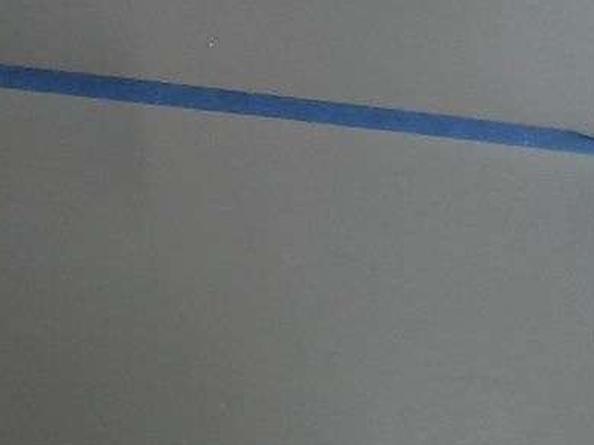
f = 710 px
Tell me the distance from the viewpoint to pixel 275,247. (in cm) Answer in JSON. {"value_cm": 32}
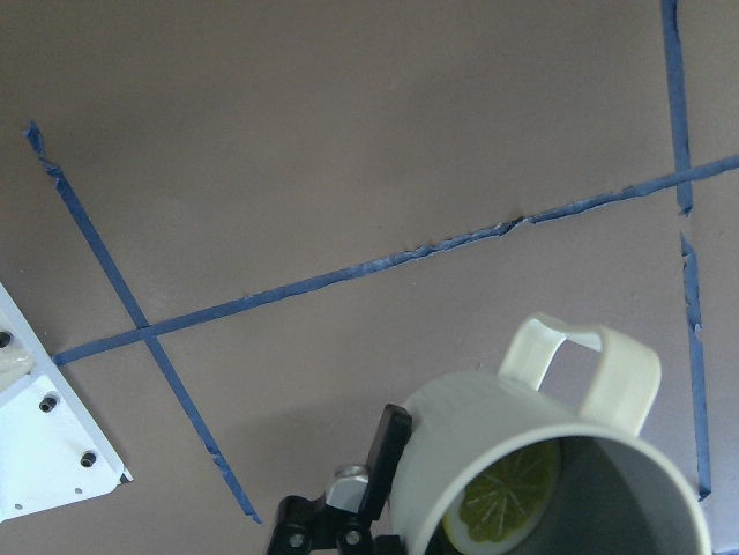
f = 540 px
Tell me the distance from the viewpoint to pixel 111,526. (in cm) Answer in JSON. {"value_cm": 49}
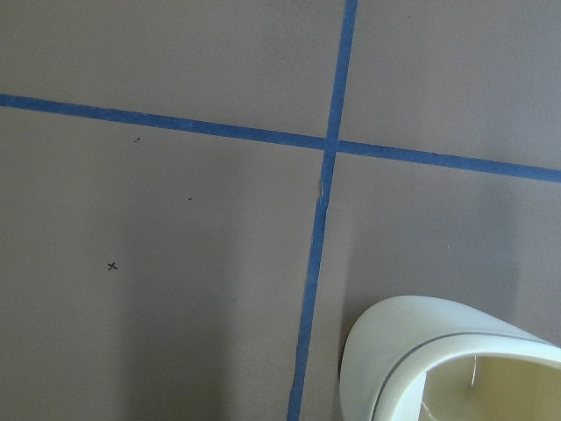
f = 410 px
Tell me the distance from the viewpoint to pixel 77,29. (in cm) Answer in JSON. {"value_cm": 33}
